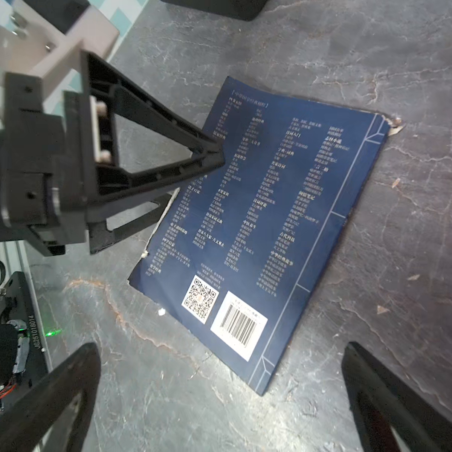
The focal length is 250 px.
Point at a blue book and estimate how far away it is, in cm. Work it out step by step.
Location: (247, 232)
Opposite edges: (196, 336), (310, 101)
Size in pixels = √((310 − 196)² + (336 − 101)²) = 261 px
Actual size ≈ 19.6 cm
Depth = focal length × actual size ÷ size in pixels = 250 × 19.6 ÷ 261 = 18.8 cm
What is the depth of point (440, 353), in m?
0.129
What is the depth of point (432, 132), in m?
0.154
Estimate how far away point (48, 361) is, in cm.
28.3
